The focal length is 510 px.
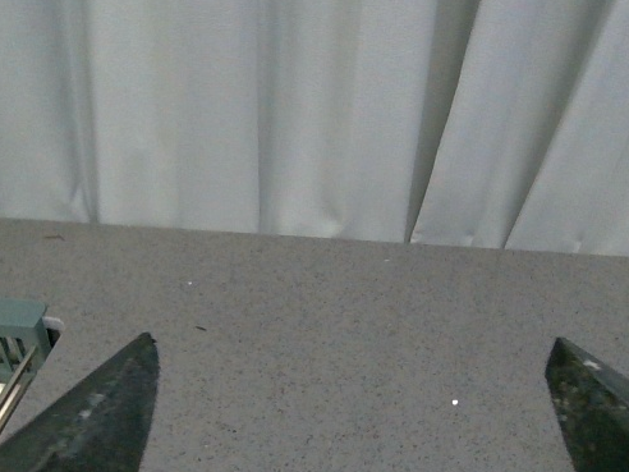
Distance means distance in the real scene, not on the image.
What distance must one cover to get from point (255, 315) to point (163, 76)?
27.7 cm

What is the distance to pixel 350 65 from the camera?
1.816 feet

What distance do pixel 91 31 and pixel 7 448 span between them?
556mm

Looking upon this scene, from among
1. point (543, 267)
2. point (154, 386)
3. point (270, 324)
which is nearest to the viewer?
point (154, 386)

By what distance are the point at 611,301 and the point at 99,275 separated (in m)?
0.593

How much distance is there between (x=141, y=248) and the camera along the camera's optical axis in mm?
612

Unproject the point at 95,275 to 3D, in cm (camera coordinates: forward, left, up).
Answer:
(56.2, 24.6, -4.5)

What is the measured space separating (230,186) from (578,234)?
44.7 cm

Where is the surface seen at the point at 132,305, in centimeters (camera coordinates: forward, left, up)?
(52.6, 19.1, -7.2)

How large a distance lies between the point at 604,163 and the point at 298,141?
0.356 m

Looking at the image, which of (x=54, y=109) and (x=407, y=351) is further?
(x=54, y=109)

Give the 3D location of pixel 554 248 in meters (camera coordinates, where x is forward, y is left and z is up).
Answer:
(0.676, -0.315, -0.017)

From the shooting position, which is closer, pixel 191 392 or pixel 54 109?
pixel 191 392

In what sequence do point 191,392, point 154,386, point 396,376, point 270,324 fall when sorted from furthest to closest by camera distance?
point 270,324, point 396,376, point 191,392, point 154,386

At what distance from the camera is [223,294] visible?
55.1 cm

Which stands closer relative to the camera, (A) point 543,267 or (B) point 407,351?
(B) point 407,351

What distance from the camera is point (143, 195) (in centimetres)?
63.1

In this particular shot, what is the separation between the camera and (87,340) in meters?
0.479

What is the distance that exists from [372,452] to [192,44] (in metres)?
0.432

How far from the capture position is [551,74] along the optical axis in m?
0.568

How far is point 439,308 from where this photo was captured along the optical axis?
0.562m

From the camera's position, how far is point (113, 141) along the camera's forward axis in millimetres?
593

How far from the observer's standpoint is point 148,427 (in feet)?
0.306
